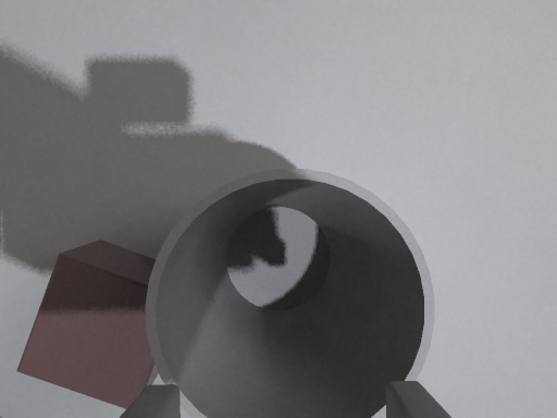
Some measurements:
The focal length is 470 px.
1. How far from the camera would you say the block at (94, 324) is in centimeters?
19.1 centimeters
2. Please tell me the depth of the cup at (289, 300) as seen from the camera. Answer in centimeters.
24.3 centimeters
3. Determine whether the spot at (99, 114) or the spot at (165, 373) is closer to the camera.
the spot at (165, 373)
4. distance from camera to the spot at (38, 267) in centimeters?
24.1 centimeters
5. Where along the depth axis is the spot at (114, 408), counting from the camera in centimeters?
24.6 centimeters
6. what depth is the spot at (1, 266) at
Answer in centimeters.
24.0 centimeters
